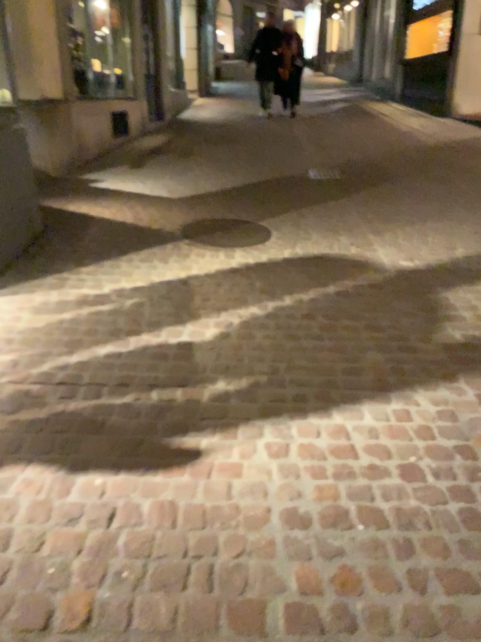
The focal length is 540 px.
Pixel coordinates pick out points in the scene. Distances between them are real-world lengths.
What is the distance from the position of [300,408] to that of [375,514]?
569mm

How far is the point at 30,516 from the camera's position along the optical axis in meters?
1.63

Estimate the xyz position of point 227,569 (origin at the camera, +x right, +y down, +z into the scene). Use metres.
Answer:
(-0.03, 0.71, 1.50)

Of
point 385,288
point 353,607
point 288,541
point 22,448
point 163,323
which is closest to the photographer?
point 353,607

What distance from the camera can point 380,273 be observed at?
3.47 meters

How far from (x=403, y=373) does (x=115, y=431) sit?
1269 millimetres

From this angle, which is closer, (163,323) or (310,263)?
(163,323)

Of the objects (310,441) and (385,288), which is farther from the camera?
(385,288)

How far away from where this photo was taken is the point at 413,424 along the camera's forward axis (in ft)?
6.84

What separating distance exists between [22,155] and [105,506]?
8.84 feet

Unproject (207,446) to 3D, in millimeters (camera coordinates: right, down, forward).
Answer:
(-114, 477, 1938)

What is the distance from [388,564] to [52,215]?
3.78 metres

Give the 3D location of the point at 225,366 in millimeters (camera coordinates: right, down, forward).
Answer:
(-64, 237, 2438)

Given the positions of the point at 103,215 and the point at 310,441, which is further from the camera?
the point at 103,215

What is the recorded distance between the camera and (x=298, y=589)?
144 cm

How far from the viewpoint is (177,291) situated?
3150 millimetres

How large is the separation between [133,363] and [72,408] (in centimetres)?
39

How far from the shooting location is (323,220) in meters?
4.38

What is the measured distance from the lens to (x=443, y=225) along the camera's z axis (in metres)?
4.25

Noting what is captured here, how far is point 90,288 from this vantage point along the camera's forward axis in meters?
3.13

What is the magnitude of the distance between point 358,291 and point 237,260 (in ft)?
2.81

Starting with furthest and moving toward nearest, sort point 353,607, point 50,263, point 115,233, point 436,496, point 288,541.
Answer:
point 115,233 > point 50,263 > point 436,496 > point 288,541 > point 353,607

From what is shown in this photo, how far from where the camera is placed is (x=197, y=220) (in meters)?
4.31
